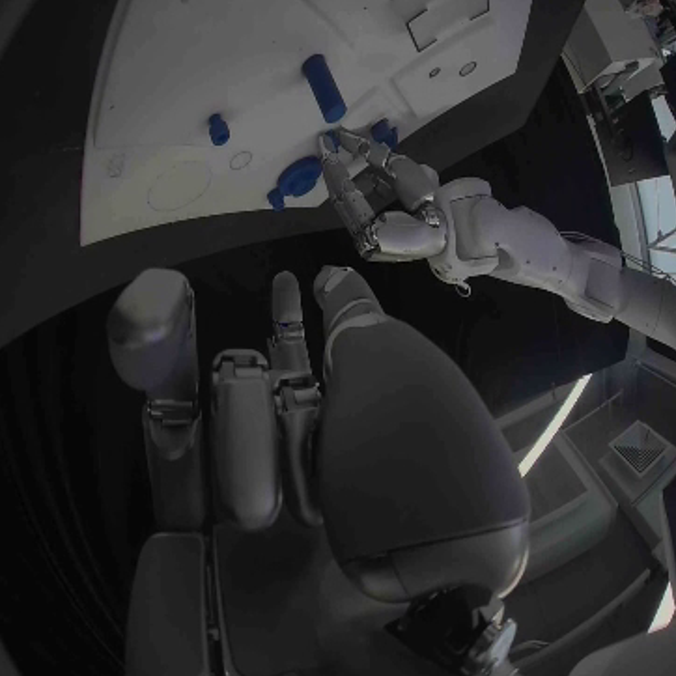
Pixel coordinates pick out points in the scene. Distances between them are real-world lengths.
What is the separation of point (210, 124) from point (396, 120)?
0.241 m

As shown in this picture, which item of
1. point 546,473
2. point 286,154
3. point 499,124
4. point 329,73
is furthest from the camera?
point 546,473

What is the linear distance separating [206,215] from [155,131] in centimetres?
15.9

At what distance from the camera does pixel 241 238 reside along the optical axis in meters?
0.396

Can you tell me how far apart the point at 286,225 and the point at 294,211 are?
0.155ft

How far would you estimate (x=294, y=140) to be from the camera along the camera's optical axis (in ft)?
0.724

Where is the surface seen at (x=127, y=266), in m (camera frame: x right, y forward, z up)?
(-0.256, 0.239, 0.072)

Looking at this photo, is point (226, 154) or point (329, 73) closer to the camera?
point (329, 73)

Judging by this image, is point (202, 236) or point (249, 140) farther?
point (202, 236)

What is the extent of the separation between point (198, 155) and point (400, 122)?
9.86 inches

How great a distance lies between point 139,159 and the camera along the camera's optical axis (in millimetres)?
130

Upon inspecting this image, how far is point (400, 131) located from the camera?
31.0cm

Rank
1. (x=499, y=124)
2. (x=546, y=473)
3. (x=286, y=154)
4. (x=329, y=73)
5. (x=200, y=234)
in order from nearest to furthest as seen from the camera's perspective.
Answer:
(x=329, y=73), (x=286, y=154), (x=200, y=234), (x=499, y=124), (x=546, y=473)

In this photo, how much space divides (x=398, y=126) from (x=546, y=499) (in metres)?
2.716

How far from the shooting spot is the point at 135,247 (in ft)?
0.717

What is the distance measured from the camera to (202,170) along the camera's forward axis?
18.9cm

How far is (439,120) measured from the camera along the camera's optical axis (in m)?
0.330

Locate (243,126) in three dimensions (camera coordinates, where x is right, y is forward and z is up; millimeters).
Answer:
(-72, 159, 130)

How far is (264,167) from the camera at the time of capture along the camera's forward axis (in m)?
0.241

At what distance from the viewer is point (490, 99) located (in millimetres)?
308

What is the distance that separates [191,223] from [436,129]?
398mm

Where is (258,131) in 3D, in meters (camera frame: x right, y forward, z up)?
(-0.066, 0.176, 0.137)

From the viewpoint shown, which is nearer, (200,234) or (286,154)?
(286,154)
